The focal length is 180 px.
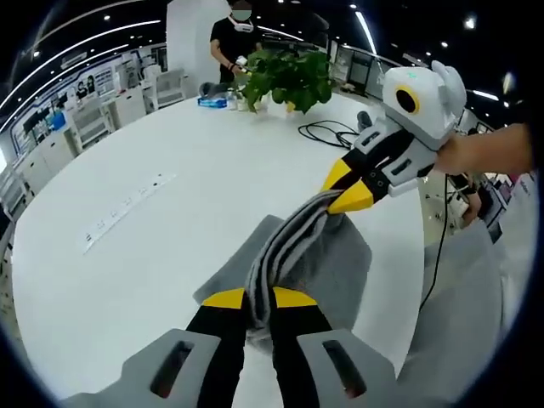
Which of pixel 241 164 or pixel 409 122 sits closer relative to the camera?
pixel 409 122

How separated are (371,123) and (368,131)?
2.233 ft

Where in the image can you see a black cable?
(328, 132)

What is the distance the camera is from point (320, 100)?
51.3 cm

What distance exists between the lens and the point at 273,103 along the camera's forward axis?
2.026 feet

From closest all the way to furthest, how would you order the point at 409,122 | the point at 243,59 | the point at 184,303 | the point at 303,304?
the point at 303,304
the point at 409,122
the point at 184,303
the point at 243,59

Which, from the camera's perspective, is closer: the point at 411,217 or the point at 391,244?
the point at 391,244

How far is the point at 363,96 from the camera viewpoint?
190.25 inches

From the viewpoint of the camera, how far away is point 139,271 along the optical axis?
0.711 feet

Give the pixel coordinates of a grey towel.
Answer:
[328,263]

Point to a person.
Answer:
(231,42)

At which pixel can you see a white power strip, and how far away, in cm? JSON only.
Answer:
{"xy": [125, 210], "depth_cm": 29.1}

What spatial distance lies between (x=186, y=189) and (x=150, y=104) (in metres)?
2.462

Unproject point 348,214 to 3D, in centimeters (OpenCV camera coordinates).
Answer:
(16.4, 1.4, 33.8)

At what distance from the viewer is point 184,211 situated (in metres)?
0.306

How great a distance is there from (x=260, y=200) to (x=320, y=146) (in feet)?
1.013

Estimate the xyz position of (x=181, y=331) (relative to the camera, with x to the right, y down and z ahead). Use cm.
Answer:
(-3.4, 4.9, 5.3)

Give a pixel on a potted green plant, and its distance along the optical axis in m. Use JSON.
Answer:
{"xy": [288, 76], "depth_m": 0.480}

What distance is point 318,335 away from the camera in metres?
0.056

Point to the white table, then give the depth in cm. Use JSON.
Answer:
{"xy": [170, 255], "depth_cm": 24.5}

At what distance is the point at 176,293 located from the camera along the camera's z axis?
8.14 inches

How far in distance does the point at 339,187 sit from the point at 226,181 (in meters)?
0.249

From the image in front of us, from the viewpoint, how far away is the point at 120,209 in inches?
11.44
